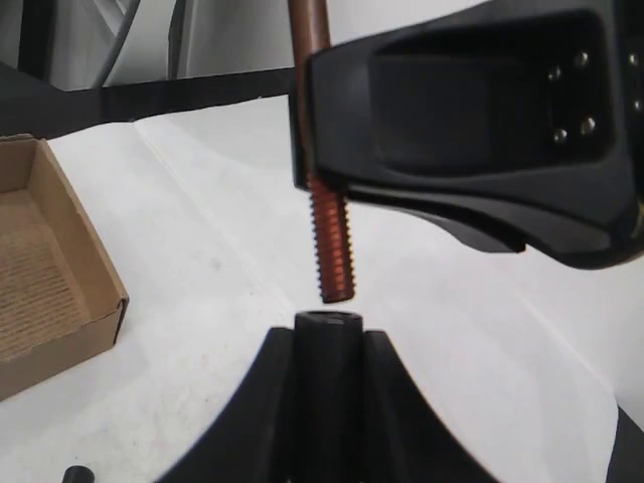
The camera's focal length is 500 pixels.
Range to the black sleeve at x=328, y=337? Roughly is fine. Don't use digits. One hundred three millimetres
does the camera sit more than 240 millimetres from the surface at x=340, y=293 No
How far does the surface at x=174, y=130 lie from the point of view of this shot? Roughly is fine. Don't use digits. Five hundred eighteen millimetres
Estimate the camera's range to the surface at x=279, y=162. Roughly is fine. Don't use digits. Five hundred fifty-eight millimetres
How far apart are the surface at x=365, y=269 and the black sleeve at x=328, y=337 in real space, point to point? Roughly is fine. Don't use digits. Three hundred eighty-one millimetres
